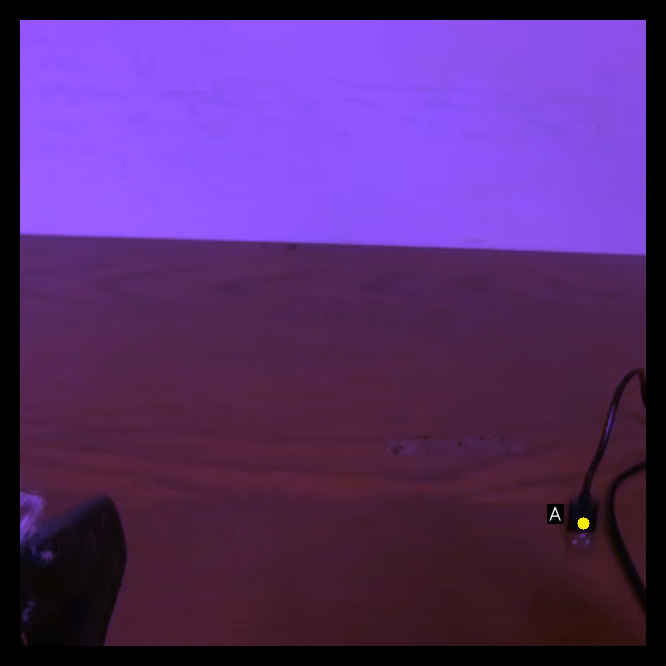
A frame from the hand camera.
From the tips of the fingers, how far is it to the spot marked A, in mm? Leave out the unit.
247
